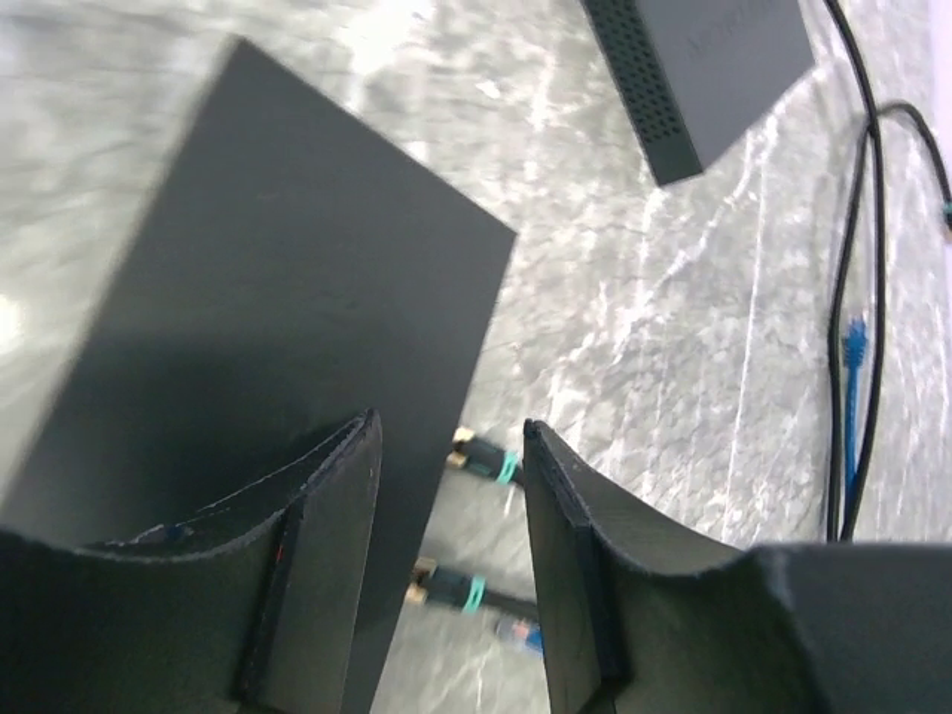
**Question:** Say how far the tool tip is from the dark TP-LINK switch. Give it in inches. Number only.
**Answer:** 8.8

